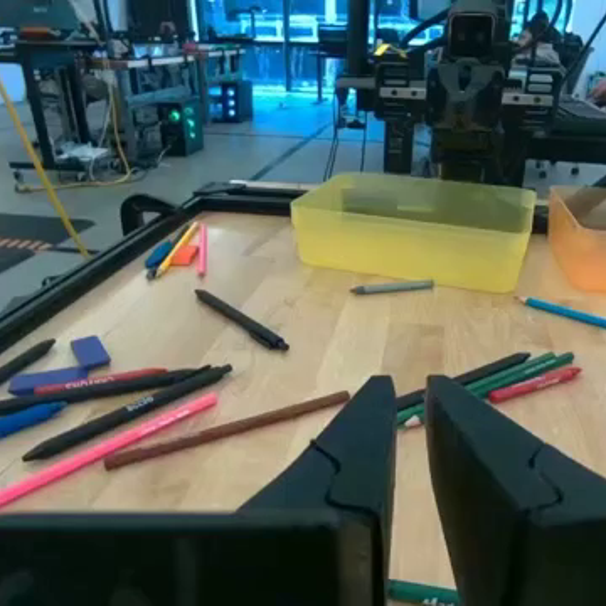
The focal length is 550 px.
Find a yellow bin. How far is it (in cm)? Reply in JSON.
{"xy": [393, 226], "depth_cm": 55.8}
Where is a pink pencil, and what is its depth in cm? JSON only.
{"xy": [59, 470], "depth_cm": 31.4}
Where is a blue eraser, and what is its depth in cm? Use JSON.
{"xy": [90, 350], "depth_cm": 42.6}
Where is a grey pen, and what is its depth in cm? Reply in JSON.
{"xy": [421, 285], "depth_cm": 56.0}
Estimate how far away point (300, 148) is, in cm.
507.4
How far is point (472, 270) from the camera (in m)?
0.554
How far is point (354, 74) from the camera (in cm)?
121.1
